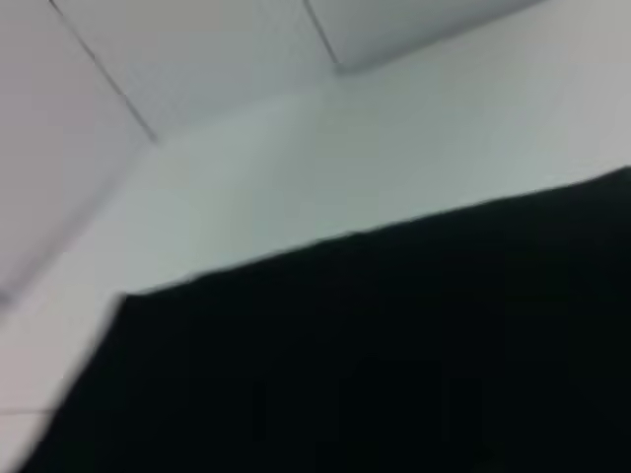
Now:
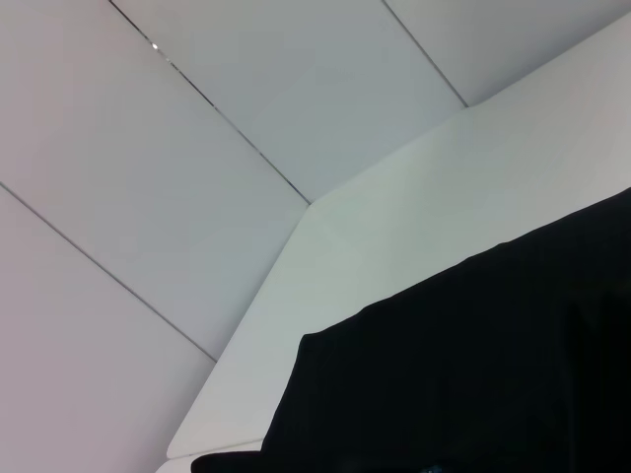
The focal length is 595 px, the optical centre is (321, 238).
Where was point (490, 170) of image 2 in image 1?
[363, 152]
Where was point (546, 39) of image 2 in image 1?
[436, 23]
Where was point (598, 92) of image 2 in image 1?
[479, 91]
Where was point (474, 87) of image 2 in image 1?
[358, 57]
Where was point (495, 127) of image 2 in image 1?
[373, 105]
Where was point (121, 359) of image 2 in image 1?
out of view
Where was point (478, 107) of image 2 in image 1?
[359, 80]
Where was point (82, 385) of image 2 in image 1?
out of view
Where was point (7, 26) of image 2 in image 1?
out of view
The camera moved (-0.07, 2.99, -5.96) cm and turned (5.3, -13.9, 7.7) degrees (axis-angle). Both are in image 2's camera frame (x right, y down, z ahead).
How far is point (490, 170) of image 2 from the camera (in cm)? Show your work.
In image 1: (363, 152)
Lens distortion: small
With the camera's turn undone = (363, 152) rotated by (-5.3, 13.9, -7.7) degrees = (503, 190)
Disparity in y = 190 - 170 = 20 px
Pixels from centre = 190 - 238 = -48 px
Depth = (focal length · move down - pixels from centre · move ahead) / disparity = (595 · 2.99 - (-48) · (-5.96)) / 20 = (1779.05 - 286.08) / 20 = 1492.97 / 20 = 74.6 cm
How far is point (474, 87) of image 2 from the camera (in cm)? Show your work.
In image 1: (358, 57)
Lens distortion: small
With the camera's turn undone = (358, 57) rotated by (-5.3, 13.9, -7.7) degrees = (483, 97)
Disparity in y = 97 - 87 = 10 px
Pixels from centre = 97 - 238 = -141 px
Depth = (focal length · move down - pixels from centre · move ahead) / disparity = (595 · 2.99 - (-141) · (-5.96)) / 10 = (1779.05 - 840.36) / 10 = 938.69 / 10 = 93.9 cm
